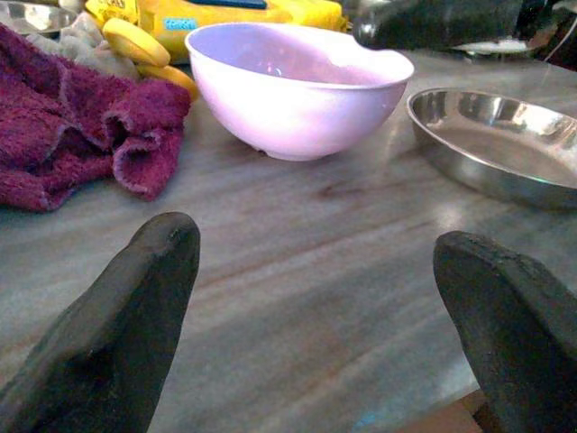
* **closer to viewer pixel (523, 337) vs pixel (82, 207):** Pixel (523, 337)
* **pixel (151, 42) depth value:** 0.233m
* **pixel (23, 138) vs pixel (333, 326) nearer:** Pixel (333, 326)
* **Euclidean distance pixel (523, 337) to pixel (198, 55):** 0.187m
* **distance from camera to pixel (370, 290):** 0.160m
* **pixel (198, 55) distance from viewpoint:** 0.191m
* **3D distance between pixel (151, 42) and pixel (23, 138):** 0.104m
